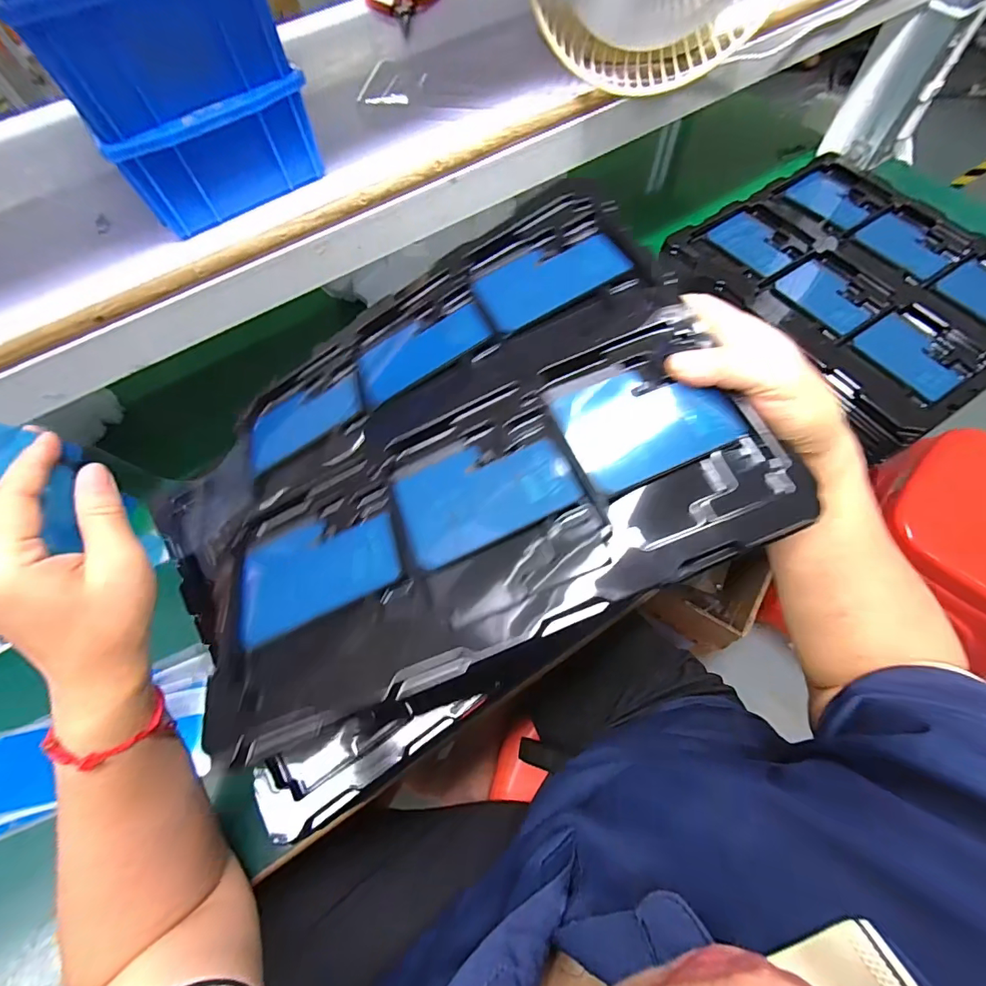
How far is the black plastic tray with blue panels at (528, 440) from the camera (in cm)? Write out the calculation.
Opposite edges: (206, 753), (748, 406)
Physical size ~ 38.6 cm
Size in the image = sqrt((748 - 206)**2 + (753 - 406)**2) = 644 px
Focal length ~ 450 px
Depth = focal length * physical size / size in the image = 450 * 38.6 / 644 = 27.0 cm
